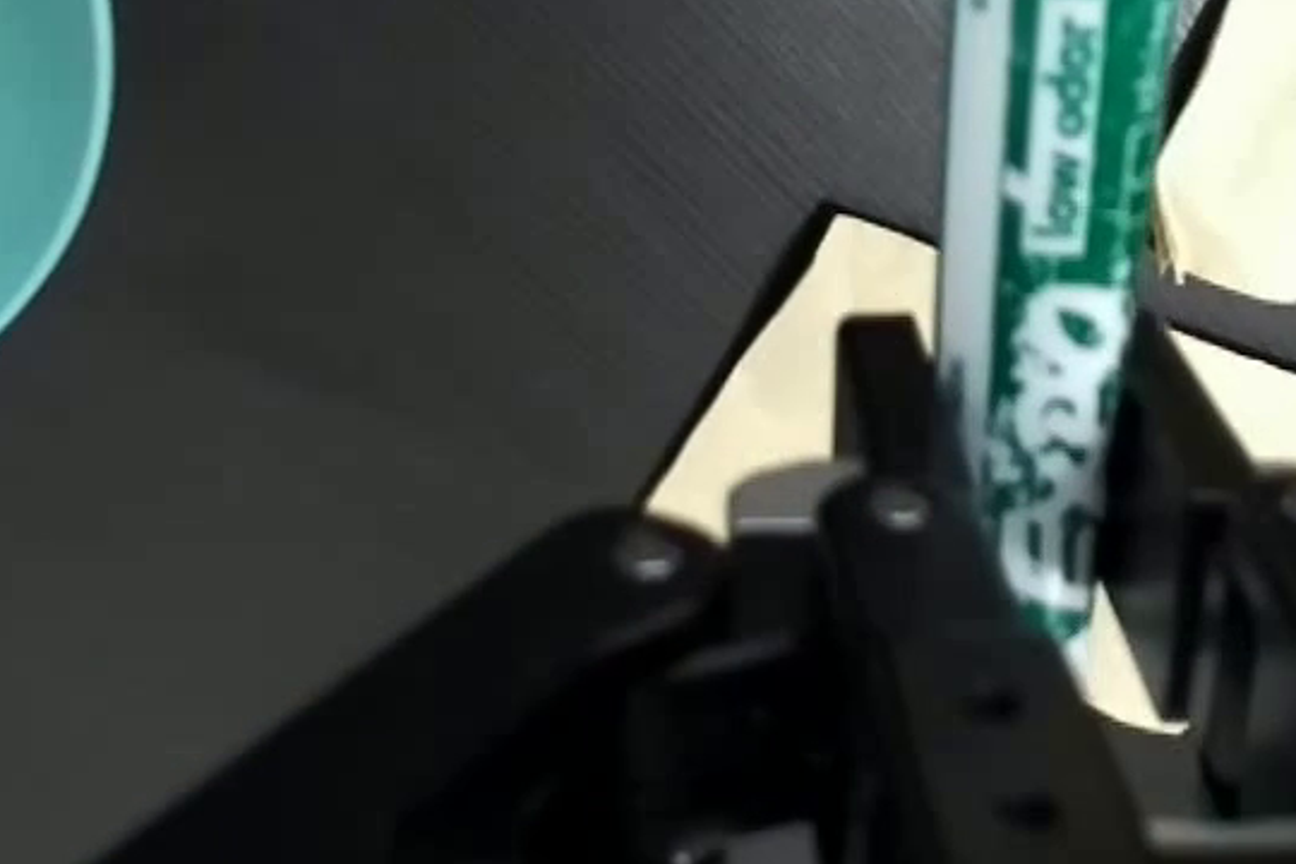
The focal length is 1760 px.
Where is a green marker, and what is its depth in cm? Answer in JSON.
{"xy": [1062, 166], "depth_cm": 14.1}
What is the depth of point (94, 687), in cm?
44.3
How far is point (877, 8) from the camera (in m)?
0.37
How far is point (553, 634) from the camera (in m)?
0.11
